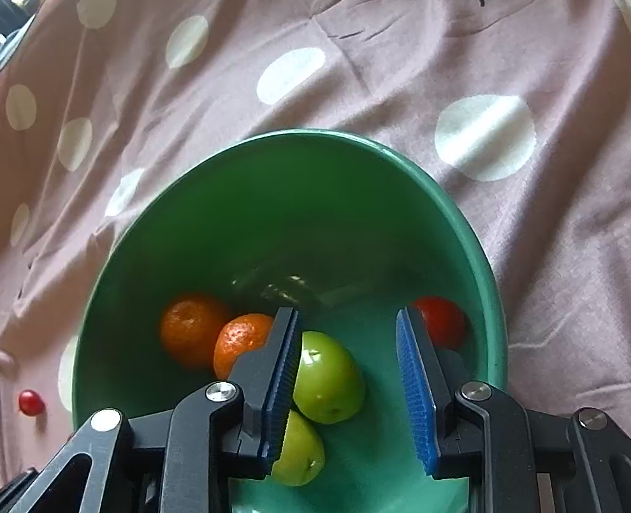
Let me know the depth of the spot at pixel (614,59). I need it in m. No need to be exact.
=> 0.18
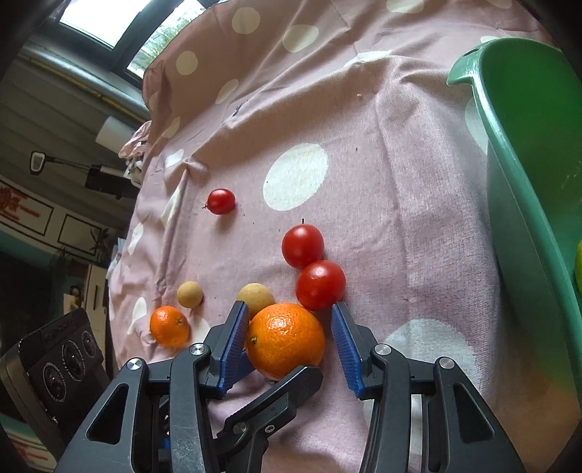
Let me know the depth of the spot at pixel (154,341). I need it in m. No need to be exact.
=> 0.20
